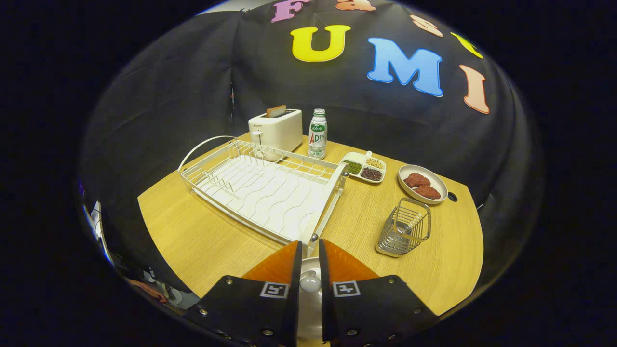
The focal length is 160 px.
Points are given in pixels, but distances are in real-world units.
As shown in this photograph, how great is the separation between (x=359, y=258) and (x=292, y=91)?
0.83 meters

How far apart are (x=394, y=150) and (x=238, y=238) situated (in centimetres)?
75.0

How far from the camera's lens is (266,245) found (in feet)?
0.92

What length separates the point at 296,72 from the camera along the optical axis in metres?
0.60

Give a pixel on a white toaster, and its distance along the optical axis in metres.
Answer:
(276, 127), 0.450 metres

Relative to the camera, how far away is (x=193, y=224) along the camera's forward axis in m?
0.29

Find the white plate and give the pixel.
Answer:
[308,318]

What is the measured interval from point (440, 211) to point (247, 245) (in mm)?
549

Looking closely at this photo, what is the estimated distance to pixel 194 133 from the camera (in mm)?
697

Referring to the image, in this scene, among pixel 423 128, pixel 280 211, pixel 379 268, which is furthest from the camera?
pixel 423 128

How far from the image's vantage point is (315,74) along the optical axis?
1.927 feet

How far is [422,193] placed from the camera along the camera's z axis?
41.3cm

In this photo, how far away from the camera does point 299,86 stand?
65.2 cm

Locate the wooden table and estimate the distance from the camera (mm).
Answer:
(193, 241), 254 mm

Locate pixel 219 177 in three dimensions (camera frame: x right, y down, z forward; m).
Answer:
(-0.292, -0.007, 0.433)

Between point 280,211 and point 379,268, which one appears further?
point 280,211

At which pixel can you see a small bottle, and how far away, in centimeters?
[317, 134], 50.0 centimeters

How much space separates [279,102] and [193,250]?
835 mm

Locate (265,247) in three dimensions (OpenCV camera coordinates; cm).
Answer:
(-9.3, 15.4, 27.7)

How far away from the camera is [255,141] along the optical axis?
465mm

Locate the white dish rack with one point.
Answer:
(262, 193)

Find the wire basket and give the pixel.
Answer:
(405,226)

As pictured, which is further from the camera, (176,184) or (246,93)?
(246,93)
